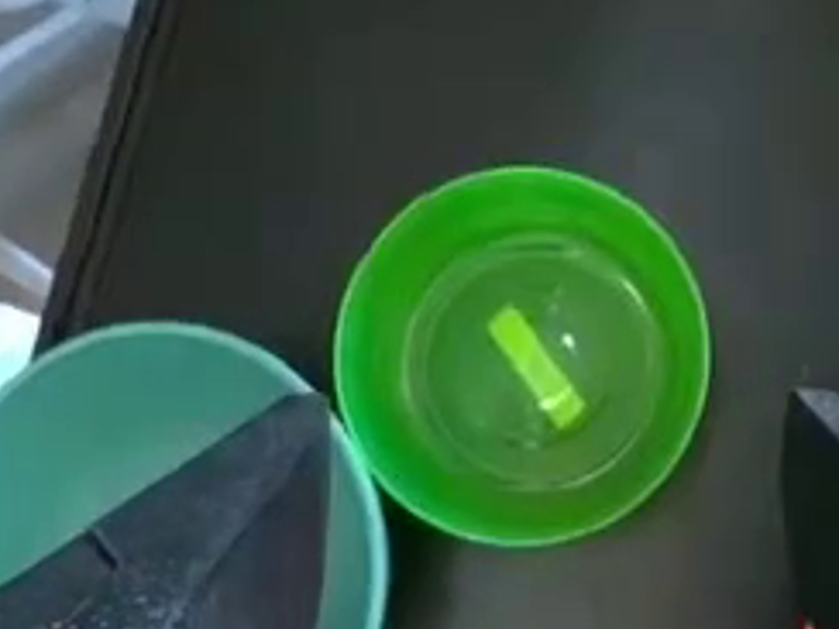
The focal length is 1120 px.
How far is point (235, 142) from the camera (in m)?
0.432
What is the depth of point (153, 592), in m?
0.067
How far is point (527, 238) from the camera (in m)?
0.389
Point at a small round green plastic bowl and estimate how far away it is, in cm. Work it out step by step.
Position in the image: (524, 331)
Opposite edges: (335, 357), (710, 357)
Size in the image = 710 - 335 = 375 px
Physical size ≈ 12.0 cm
Depth = focal length · physical size / size in the image = 1120 · 12.0 / 375 = 35.8 cm
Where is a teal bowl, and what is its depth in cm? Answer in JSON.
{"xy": [118, 407], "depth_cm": 36.7}
